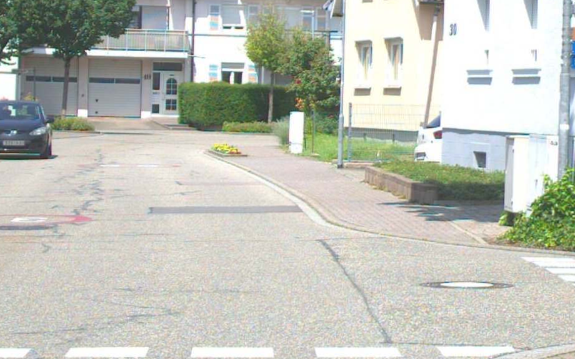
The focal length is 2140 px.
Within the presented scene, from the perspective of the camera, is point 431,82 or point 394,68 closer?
point 431,82

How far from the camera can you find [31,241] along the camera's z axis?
2280 cm

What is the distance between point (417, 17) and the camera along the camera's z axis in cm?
6087

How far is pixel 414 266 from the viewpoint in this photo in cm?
1936

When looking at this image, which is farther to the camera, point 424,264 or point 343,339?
point 424,264

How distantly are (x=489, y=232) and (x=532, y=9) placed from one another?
11.6 m

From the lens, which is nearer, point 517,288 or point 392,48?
point 517,288

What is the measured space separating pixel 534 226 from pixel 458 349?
11915 mm

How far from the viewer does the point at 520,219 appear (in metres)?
25.5

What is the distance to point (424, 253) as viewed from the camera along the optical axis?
21233 millimetres

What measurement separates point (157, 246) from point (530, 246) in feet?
13.0

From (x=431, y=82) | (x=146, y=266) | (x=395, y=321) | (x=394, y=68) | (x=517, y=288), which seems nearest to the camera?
(x=395, y=321)

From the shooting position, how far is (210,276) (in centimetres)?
1842

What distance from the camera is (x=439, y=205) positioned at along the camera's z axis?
2932cm

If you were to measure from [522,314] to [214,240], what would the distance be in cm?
809

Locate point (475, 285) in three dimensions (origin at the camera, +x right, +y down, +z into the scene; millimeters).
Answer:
(1559, 876, 17780)

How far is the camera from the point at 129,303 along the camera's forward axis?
1597cm

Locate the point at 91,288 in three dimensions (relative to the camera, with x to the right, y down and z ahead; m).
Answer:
(-1.57, 0.87, 17.21)

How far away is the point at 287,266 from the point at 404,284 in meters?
1.85

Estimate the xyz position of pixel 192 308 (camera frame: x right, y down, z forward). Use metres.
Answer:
(-0.69, 0.93, 15.59)

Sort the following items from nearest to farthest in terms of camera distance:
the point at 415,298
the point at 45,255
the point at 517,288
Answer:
the point at 415,298 < the point at 517,288 < the point at 45,255

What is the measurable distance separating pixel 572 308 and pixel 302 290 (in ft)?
7.61

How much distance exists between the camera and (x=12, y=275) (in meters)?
18.5
